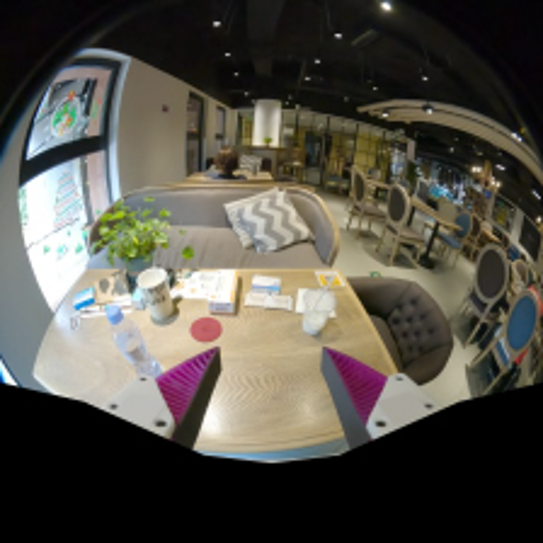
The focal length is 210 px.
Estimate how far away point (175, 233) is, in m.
1.48
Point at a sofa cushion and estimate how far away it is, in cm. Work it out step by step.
Location: (272, 221)
Edge pixels: (249, 233), (297, 215)
Size in pixels = sqrt((297 - 249)**2 + (233 - 215)**2) = 51 px
Actual size ~ 35.2 cm
Depth = focal length * actual size / size in pixels = 210 * 35.2 / 51 = 144.9 cm
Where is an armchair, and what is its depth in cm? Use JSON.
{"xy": [408, 321], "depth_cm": 84.1}
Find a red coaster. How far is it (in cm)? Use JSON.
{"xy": [207, 328], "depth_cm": 55.3}
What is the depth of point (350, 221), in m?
3.27
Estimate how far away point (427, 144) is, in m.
4.05
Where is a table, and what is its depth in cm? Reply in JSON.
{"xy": [267, 364], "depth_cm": 47.8}
